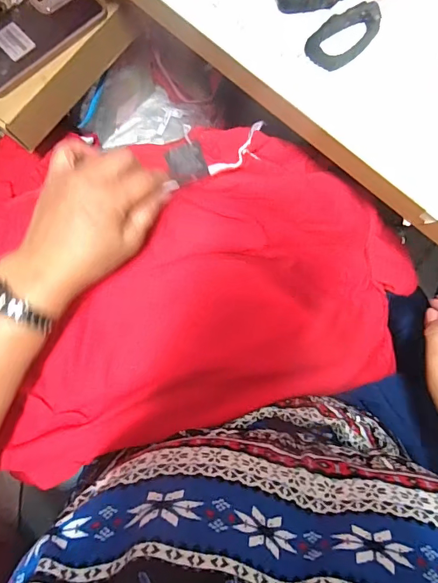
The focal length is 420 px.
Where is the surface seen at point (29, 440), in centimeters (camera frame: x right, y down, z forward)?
(-16.0, 12.4, 37.5)

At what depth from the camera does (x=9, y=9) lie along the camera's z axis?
17.86 inches

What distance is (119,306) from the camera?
398mm

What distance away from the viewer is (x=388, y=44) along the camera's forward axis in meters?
0.35

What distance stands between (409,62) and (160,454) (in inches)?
15.04

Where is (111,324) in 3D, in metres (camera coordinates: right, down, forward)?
(-0.099, 0.029, 0.394)

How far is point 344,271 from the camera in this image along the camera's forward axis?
1.546 feet

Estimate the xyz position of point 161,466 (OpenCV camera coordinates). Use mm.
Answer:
(-32, 99, 250)

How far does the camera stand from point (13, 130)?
46.8 centimetres

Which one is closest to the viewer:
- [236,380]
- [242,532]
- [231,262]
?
[242,532]

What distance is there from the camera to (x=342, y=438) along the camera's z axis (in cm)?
35.4

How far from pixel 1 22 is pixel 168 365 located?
42.7 cm

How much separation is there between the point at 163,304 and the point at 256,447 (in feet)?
0.55

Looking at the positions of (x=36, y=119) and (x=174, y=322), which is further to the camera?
(x=36, y=119)

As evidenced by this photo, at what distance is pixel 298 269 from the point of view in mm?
451

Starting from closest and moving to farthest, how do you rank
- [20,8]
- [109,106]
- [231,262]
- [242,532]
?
1. [242,532]
2. [231,262]
3. [20,8]
4. [109,106]

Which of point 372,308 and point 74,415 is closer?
point 74,415

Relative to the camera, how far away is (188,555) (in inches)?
8.22

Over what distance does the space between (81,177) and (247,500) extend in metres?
0.23

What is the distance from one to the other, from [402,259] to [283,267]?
153 mm

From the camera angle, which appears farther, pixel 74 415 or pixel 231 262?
pixel 231 262

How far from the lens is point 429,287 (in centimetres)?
60.8

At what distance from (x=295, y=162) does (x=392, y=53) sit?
141 millimetres
